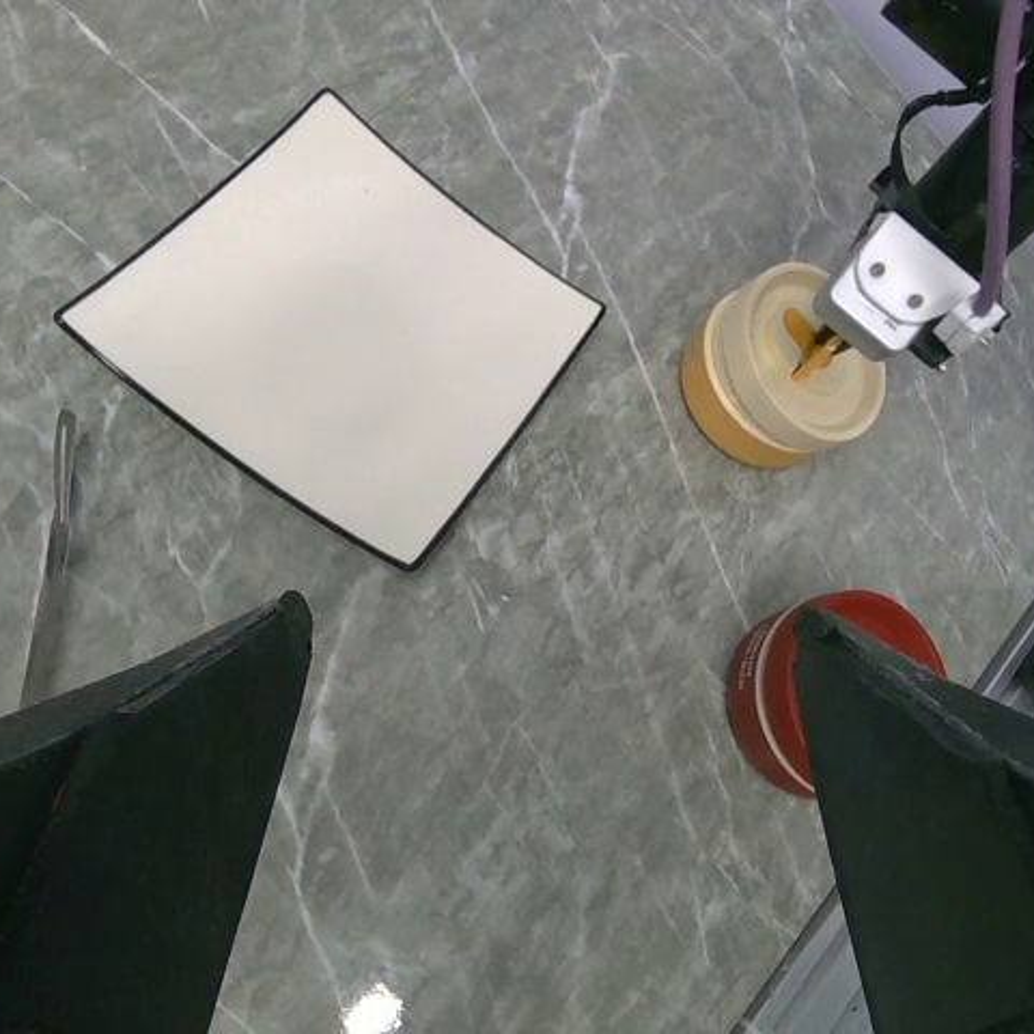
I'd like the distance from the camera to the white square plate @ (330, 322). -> 0.467 meters from the camera.
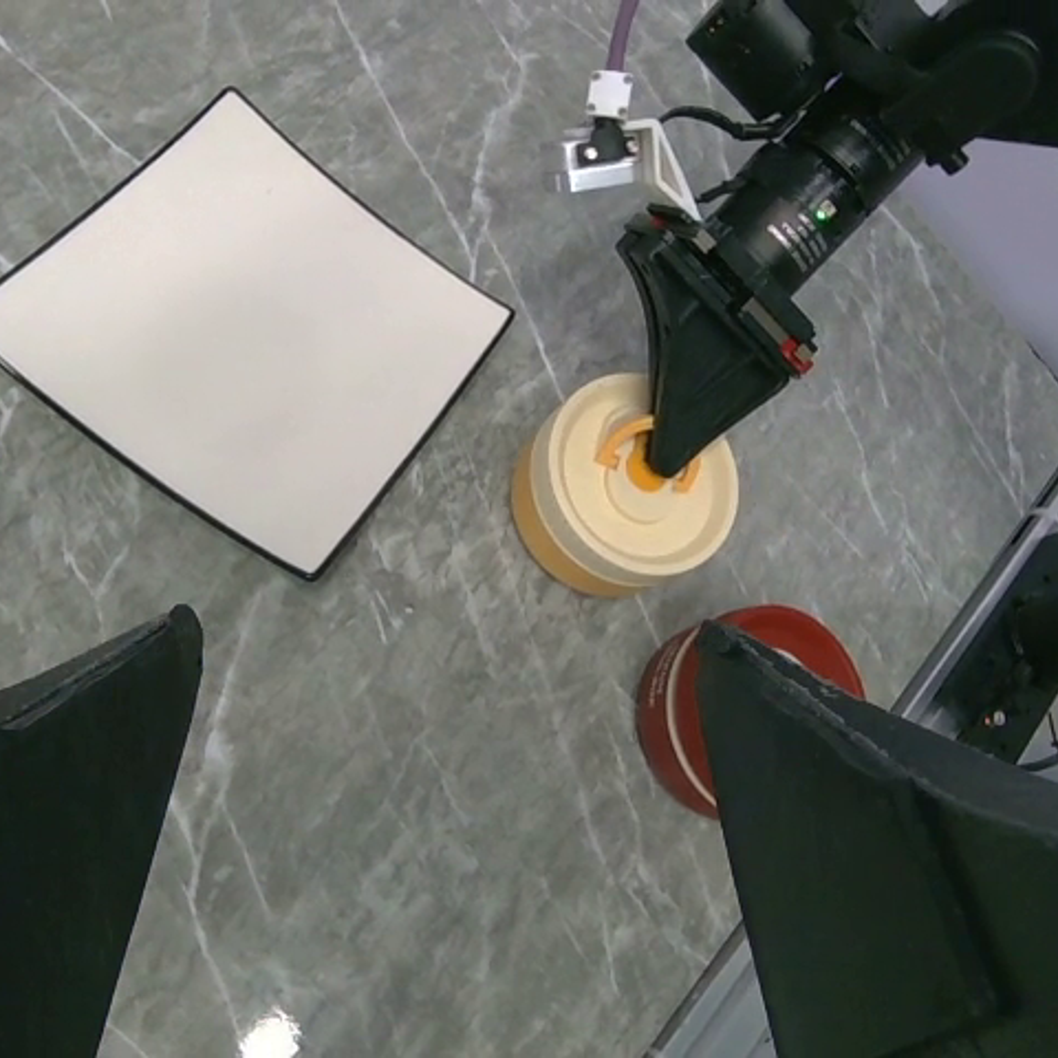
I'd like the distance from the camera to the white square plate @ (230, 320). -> 0.467 meters from the camera.
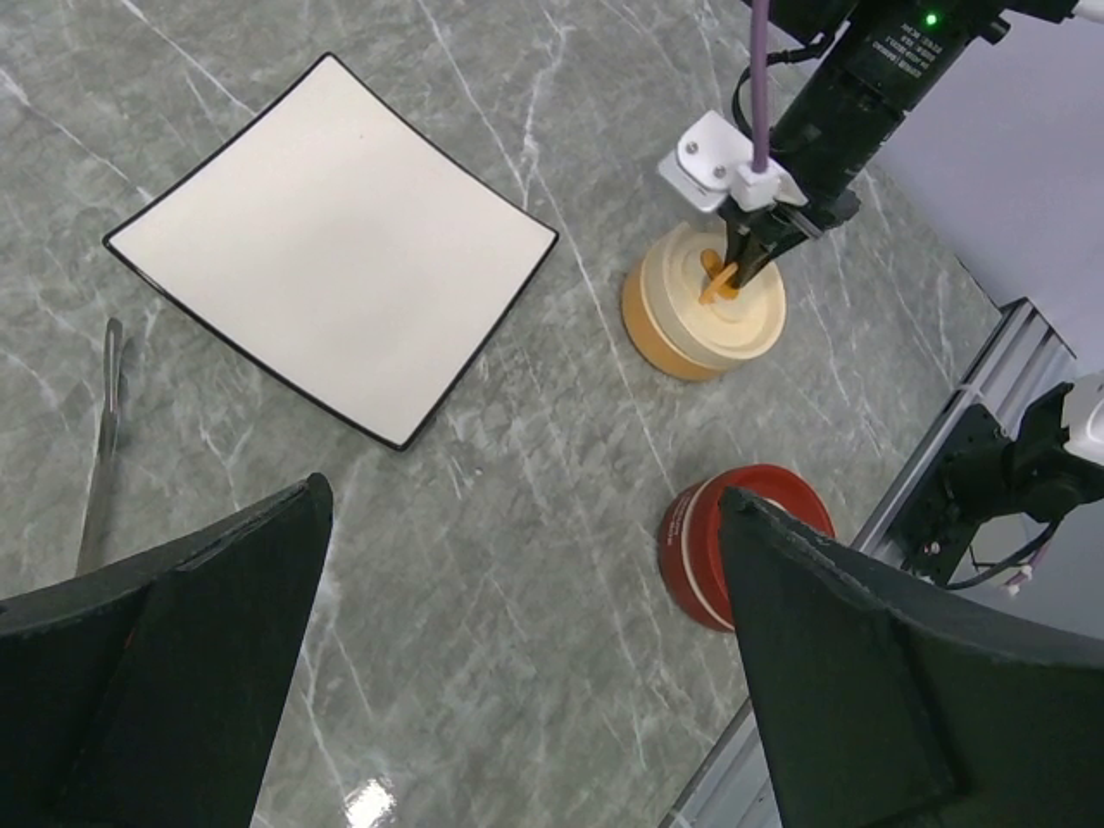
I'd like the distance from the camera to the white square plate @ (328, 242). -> 0.454 meters from the camera.
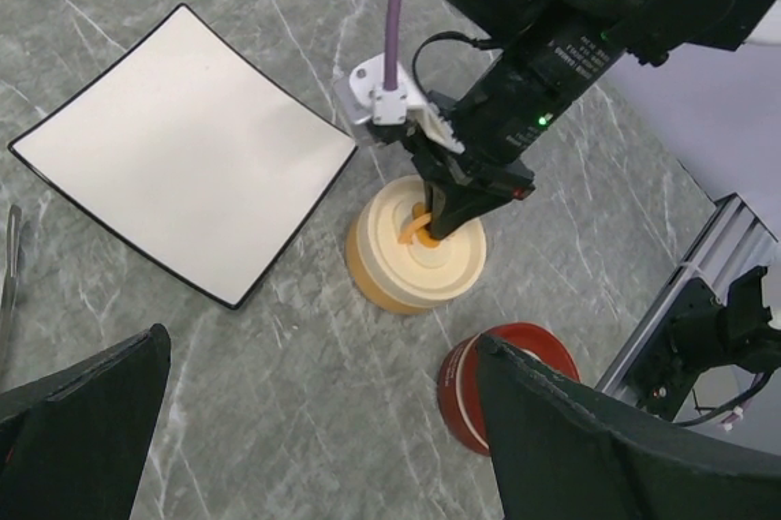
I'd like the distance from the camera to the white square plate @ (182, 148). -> 0.464 meters from the camera.
